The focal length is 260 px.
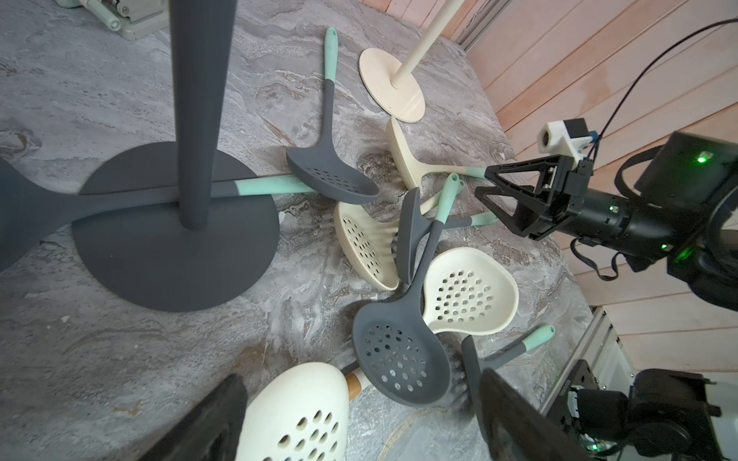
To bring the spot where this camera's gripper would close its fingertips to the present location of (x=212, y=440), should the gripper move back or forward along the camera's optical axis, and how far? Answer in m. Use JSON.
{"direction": "back", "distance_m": 0.025}

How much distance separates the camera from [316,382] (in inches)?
7.21

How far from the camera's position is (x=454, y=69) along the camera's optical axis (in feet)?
1.972

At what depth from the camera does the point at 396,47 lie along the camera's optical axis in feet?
1.605

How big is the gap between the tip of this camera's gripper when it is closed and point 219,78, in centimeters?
12.4

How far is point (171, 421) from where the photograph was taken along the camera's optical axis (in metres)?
0.170

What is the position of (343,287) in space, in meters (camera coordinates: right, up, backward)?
(-0.020, -0.050, -0.268)

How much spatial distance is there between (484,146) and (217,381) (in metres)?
0.590

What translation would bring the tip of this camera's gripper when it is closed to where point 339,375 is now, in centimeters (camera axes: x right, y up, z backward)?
(-1.8, -5.3, -10.8)

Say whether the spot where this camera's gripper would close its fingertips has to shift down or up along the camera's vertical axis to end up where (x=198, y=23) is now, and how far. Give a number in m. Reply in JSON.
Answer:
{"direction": "up", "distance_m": 0.115}

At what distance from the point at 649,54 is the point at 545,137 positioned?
1.202 ft

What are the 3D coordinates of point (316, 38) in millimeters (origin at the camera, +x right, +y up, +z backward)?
(-67, 269, -376)

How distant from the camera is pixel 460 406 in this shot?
0.298 metres

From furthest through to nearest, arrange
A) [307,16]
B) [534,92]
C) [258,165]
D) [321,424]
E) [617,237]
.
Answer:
[534,92]
[307,16]
[617,237]
[258,165]
[321,424]

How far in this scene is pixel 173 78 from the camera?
10.2 centimetres

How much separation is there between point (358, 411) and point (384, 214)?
0.203 meters

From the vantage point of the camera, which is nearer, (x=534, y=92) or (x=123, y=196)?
(x=123, y=196)

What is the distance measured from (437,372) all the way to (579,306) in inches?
19.39

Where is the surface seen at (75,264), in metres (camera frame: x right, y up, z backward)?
(-0.190, -0.018, -0.171)

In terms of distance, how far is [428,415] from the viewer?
10.74 inches

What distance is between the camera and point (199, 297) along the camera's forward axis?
0.198 metres

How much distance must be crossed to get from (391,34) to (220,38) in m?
0.515

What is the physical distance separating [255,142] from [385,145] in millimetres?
186

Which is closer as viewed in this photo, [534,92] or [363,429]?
[363,429]

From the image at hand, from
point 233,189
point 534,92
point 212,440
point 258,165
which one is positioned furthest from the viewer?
point 534,92

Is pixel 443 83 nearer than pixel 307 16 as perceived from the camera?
No

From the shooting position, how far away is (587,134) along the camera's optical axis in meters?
0.325
